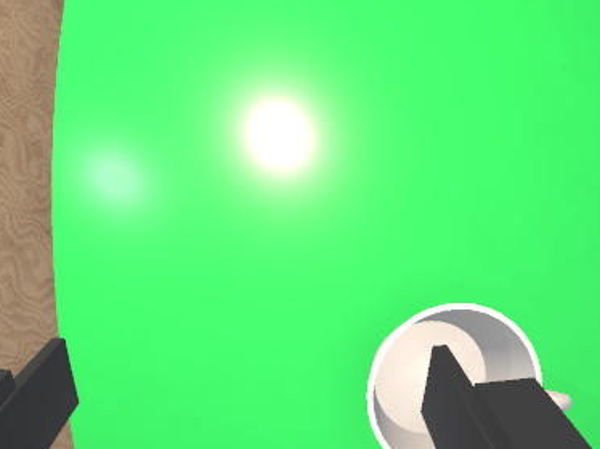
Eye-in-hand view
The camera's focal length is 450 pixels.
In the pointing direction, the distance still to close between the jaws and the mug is 17 cm.
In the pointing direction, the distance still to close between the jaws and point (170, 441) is 18 cm.
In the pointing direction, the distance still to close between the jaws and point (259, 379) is 19 cm.
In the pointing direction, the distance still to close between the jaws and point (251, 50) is 34 cm.
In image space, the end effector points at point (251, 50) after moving up.
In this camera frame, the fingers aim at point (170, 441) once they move down.
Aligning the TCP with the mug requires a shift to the right.
